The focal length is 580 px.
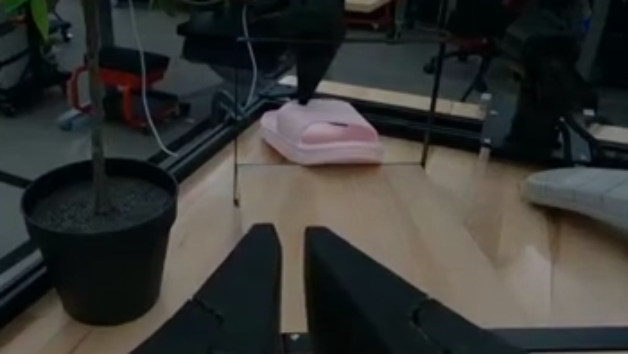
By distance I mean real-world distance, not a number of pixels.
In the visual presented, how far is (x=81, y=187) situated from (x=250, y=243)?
0.42 m

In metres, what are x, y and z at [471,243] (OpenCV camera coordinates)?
(0.133, 0.057, 0.526)

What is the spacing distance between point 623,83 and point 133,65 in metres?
2.77

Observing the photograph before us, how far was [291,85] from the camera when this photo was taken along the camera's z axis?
97.4 cm

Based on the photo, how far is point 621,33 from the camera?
3.52 metres

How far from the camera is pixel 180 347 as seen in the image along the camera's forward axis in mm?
62

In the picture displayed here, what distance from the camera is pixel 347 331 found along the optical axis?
3.17 inches

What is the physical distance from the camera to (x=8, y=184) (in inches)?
99.63

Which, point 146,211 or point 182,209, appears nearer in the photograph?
point 146,211

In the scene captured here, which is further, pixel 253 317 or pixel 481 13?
pixel 481 13

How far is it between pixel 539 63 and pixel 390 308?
2.387 feet

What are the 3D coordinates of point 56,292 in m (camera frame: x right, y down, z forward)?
(-0.226, 0.101, 0.487)

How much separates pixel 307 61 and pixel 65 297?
35.7 cm

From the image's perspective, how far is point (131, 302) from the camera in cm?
45.9

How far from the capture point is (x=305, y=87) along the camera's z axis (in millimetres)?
673

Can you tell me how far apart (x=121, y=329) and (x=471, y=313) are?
27.0 centimetres

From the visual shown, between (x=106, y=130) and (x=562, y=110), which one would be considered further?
(x=106, y=130)

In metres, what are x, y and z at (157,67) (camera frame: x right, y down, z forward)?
(-0.915, -0.634, 3.266)

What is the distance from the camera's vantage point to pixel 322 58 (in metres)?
0.65

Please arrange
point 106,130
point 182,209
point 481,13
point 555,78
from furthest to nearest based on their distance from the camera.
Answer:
point 481,13, point 106,130, point 555,78, point 182,209

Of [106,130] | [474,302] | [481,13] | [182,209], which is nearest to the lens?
[474,302]

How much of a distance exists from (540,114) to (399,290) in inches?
29.56

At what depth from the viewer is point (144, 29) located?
3619 millimetres
